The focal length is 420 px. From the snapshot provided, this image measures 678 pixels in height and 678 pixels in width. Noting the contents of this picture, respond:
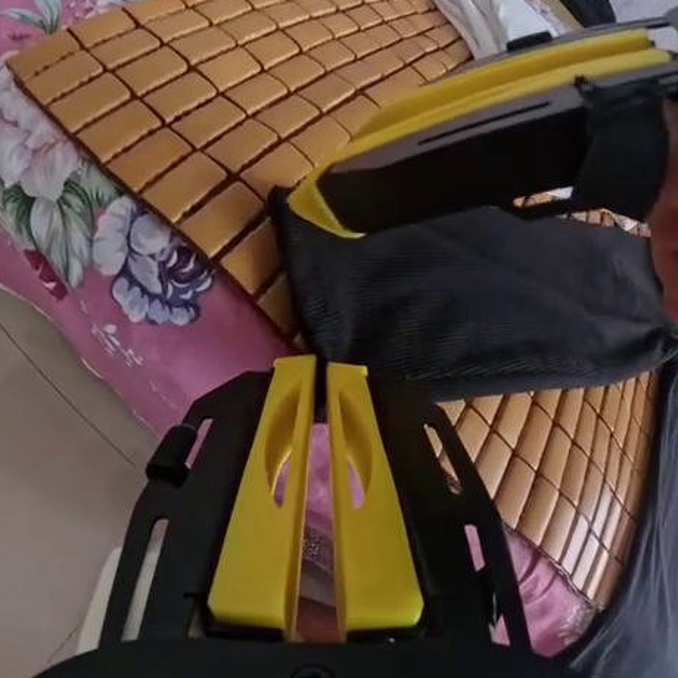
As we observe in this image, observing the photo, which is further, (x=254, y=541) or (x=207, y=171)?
(x=207, y=171)

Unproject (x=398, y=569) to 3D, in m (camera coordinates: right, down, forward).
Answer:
(0.011, 0.040, 0.065)

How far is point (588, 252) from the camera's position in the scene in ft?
1.36

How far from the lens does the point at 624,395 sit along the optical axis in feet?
1.30

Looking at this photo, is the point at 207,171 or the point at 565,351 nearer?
the point at 207,171

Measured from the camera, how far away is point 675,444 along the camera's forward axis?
0.43 meters

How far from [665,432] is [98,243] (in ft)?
1.97

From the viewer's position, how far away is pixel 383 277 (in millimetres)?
261

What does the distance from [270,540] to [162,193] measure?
204 mm

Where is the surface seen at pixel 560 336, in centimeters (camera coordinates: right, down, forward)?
(19.6, -0.3, 33.8)

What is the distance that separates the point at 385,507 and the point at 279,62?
1.095ft

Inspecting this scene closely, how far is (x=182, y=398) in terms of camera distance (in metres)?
0.25

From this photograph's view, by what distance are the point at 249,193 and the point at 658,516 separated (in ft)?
1.69

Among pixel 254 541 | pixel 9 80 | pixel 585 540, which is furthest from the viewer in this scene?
pixel 585 540

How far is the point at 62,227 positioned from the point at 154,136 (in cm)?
7.9

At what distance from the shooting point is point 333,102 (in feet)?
0.96

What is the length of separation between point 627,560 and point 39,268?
1.932 ft

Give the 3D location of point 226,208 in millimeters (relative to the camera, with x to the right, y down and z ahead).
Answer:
(-64, -75, 226)

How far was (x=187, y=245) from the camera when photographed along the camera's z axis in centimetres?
21.4

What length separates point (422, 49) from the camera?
0.39m

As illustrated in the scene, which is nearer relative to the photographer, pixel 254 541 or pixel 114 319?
pixel 254 541

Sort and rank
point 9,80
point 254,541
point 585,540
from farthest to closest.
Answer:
point 585,540 > point 9,80 > point 254,541

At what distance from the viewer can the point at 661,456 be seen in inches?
15.40
